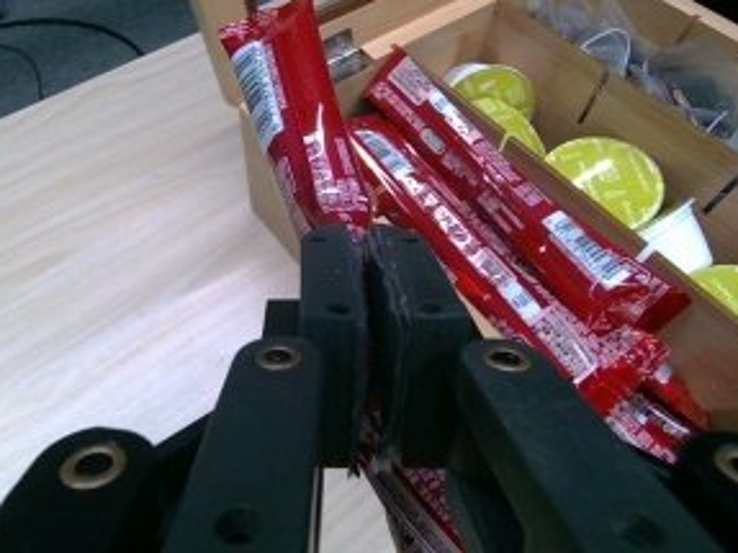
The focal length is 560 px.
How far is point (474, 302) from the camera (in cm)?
19.0
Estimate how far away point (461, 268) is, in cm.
19.5
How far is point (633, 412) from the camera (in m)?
0.192
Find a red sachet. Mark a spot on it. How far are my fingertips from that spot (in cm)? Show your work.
Where the fingertips would meet: at (358, 281), depth ≈ 11.4 cm
Red sachet: at (271, 42), depth ≈ 14.7 cm
Forward = object depth - fingertip depth = 14.7 - 11.4 = 3.3 cm
Right of the fingertips ≈ -2.0 cm
Down from the fingertips ≈ -6.1 cm
Total distance = √(forward² + right² + down²) = √(3.3² + (-2.0)² + (-6.1)²) = 7.2 cm
